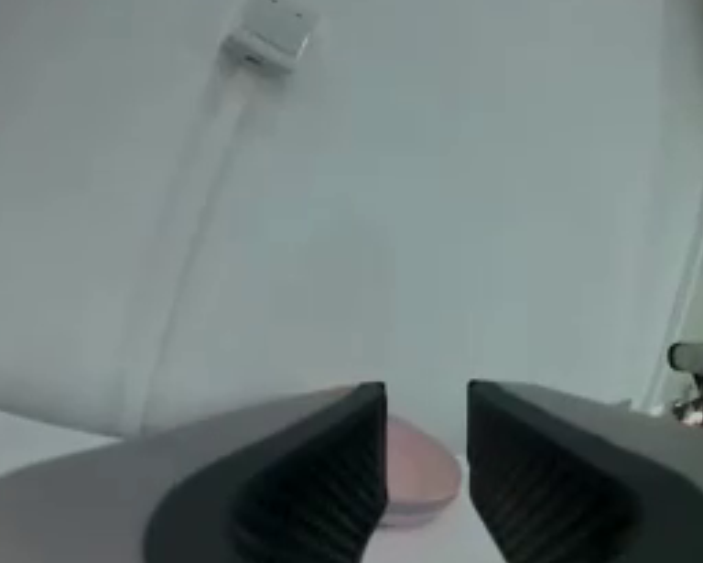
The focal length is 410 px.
- the surface at (416, 12) distance to camera: 50.8 cm
- larger camera distance the surface at (377, 138) or the surface at (237, 116): the surface at (377, 138)
- measured distance the surface at (416, 12) to the surface at (377, 138): 19.9 cm
- closer one (the surface at (427, 81), the surface at (591, 265)): the surface at (427, 81)
- real distance the surface at (589, 256) to the surface at (665, 190): 57.3 cm
- the surface at (665, 190) camera distance: 115.8 cm
- distance from the surface at (237, 116) to the surface at (427, 81): 28.7 cm
- the surface at (589, 256) distance from viewpoint: 95.4 cm
